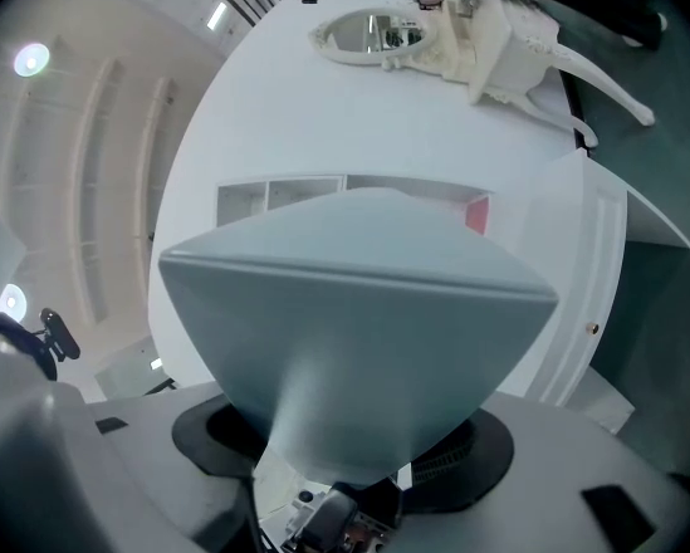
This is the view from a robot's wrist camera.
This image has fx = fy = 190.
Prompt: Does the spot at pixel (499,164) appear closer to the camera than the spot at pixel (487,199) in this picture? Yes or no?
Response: No

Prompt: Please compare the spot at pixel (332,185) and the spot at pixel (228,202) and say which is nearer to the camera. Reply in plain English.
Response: Checking the spot at pixel (332,185) against the spot at pixel (228,202), the one with less depth is the spot at pixel (332,185).

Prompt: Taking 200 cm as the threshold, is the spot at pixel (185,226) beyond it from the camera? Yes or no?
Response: No

